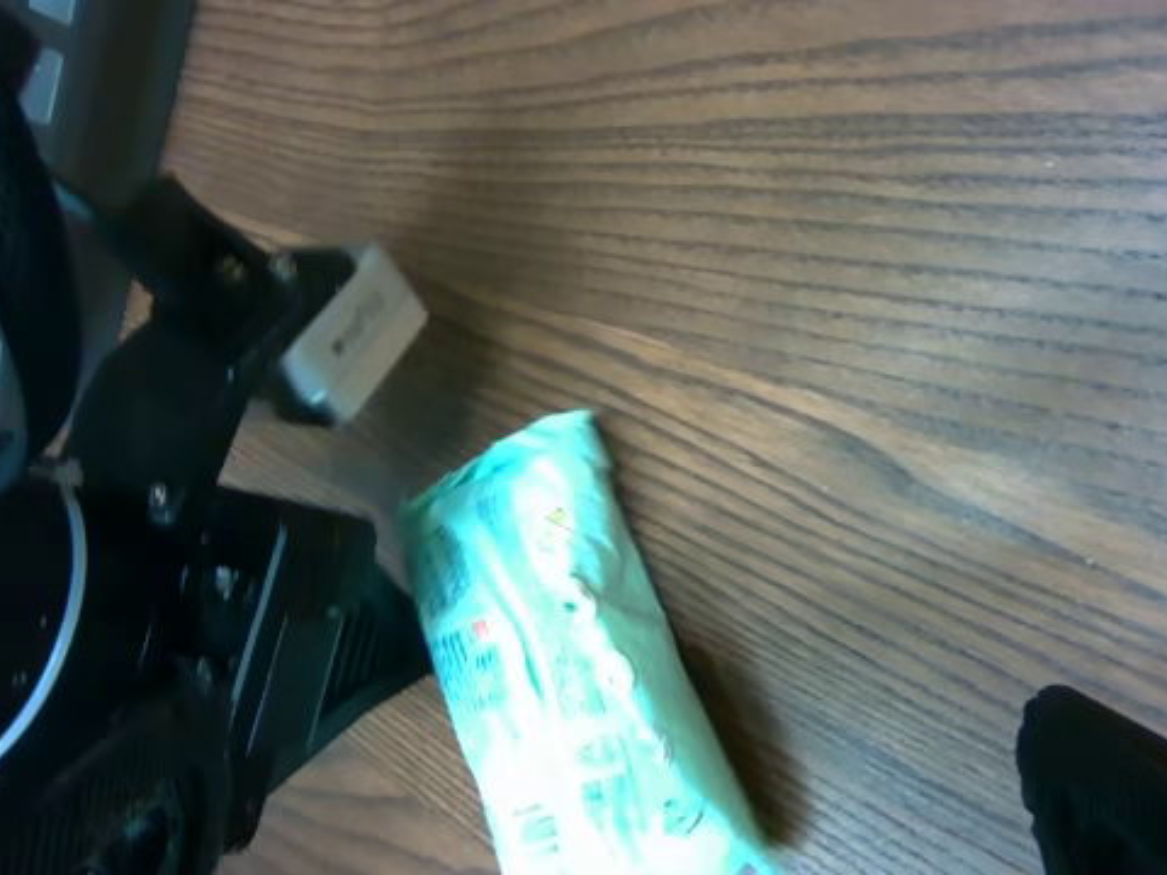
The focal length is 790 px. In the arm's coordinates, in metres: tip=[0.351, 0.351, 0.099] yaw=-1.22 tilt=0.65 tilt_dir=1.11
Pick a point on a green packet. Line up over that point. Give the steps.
Green packet: at (611, 793)
Spot straight below the gripper: (851, 593)
Error right in the image ~ -0.052 m
Error up in the image ~ -0.048 m
Image right, in the arm's axes = (cos(yaw), sin(yaw)) = (cos(-1.22), sin(-1.22)) = (0.344, -0.939)
Image up, in the arm's axes = (-sin(yaw), cos(yaw)) = (0.939, 0.344)
Move = error right * image right + error up * image up = -0.052 * (0.344, -0.939) + (-0.048) * (0.939, 0.344) = (-0.063, 0.032) m
Goal = tip + move = (0.351, 0.351) + (-0.063, 0.032) = (0.288, 0.383) m
Length of the move = sqrt((-0.063)**2 + 0.032**2) = 0.071 m
Lined up before the move (within 0.02 m)? 0.071 >= 0.02, so no
